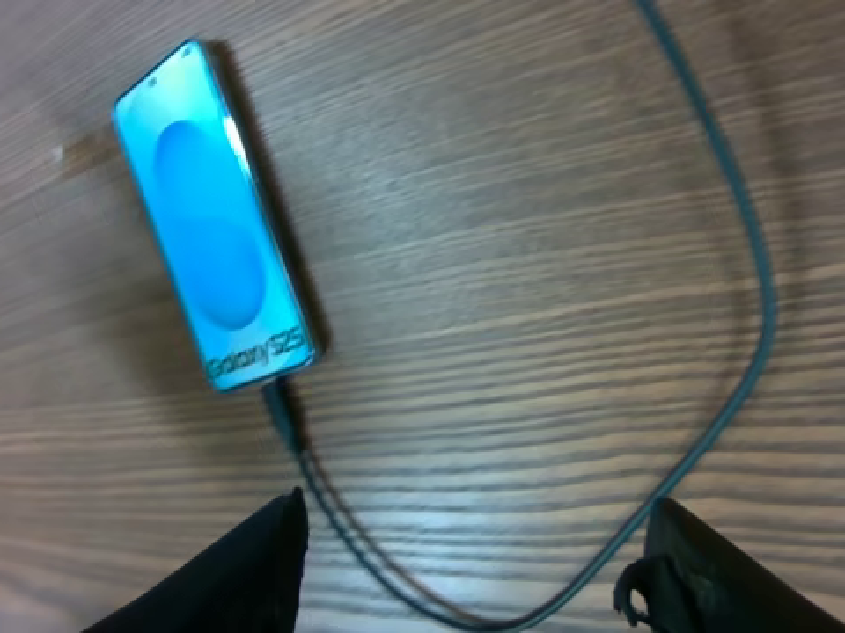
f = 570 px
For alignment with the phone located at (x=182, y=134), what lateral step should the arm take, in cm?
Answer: 12.8 centimeters to the left
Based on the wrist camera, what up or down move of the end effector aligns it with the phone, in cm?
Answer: 4.1 centimeters up
